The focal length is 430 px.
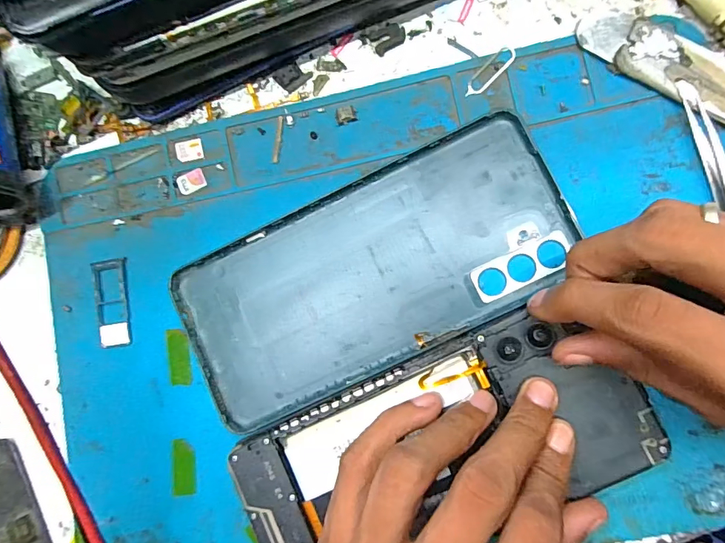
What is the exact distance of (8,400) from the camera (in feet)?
0.728

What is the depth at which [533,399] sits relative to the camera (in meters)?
0.152

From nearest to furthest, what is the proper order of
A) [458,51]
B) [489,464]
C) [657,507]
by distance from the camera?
1. [489,464]
2. [657,507]
3. [458,51]

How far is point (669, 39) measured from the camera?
162mm

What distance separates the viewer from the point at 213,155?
0.645 ft

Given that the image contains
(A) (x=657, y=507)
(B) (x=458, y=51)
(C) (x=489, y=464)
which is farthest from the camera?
(B) (x=458, y=51)

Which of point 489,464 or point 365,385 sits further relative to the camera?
point 365,385

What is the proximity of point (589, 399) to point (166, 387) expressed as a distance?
174 mm

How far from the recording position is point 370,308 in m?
0.180

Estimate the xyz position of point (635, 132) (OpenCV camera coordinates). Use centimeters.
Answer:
(11.2, -5.7, 16.9)

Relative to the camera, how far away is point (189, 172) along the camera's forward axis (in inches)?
7.80

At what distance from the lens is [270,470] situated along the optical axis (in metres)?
0.174

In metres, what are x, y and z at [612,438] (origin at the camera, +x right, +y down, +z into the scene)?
(0.093, 0.062, 0.154)

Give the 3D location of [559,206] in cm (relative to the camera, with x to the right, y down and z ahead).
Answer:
(8.0, -2.6, 16.9)

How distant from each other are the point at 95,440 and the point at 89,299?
0.204 feet

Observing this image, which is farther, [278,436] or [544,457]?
[278,436]

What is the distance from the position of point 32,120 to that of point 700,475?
0.323 meters

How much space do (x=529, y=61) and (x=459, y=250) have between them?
0.086 meters

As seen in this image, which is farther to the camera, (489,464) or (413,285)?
(413,285)

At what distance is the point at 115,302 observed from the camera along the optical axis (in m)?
0.199

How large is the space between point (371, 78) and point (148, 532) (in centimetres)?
21.9

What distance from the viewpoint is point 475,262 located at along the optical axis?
0.570ft

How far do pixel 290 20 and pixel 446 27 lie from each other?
67 millimetres
